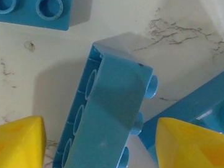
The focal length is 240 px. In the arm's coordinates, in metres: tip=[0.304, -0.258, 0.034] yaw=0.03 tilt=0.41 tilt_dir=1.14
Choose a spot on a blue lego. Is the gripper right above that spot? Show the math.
Blue lego: pixel (106, 111)
Where the gripper would land: (101, 129)
Gap right in the picture: about 0.000 m
Gap up in the picture: about 0.011 m
Picture right, in the arm's axes = (cos(yaw), sin(yaw)) = (cos(0.03), sin(0.03)) = (1.000, 0.030)
Picture up, in the arm's axes = (-sin(yaw), cos(yaw)) = (-0.030, 1.000)
Move = gap right * picture right + gap up * picture up = 0.000 * (1.000, 0.030) + 0.011 * (-0.030, 1.000) = (0.000, 0.011) m
Target = tip + move = (0.304, -0.258) + (0.000, 0.011) = (0.304, -0.247) m
Length of the move = sqrt(0.000^2 + 0.011^2) = 0.011 m
Lined up (within 0.02 m)? 0.011 < 0.02, so yes
